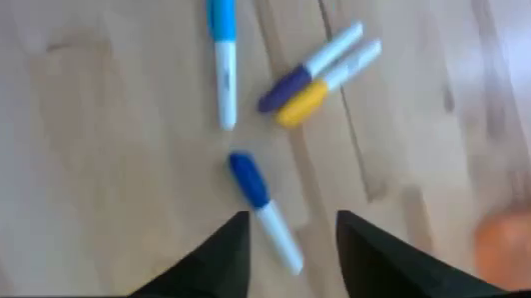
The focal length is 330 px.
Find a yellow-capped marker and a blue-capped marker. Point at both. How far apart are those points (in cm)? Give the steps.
Yellow-capped marker: at (301, 106), depth ≈ 20.4 cm
Blue-capped marker: at (244, 170), depth ≈ 20.3 cm
Gap across the image ≈ 5.3 cm
Depth gap = 20.4 − 20.3 = 0.1 cm
Total distance = √(gap across the image² + depth gap²) = √(5.3² + 0.1²) = 5.3 cm
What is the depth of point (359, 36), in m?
0.220
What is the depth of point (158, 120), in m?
0.197
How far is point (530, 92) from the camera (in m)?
0.259
